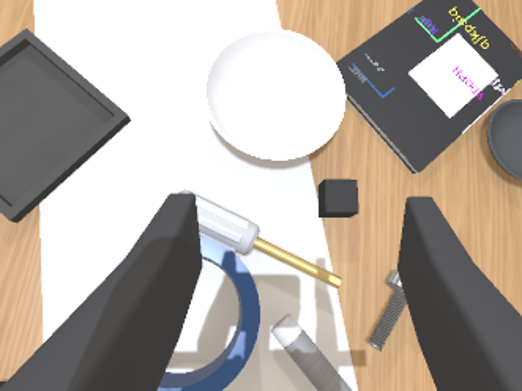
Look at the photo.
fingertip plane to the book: 295 millimeters
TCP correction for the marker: Right 17 millimeters; down 201 millimeters
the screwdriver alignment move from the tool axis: Left 40 millimeters; down 120 millimeters
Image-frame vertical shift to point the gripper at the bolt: Down
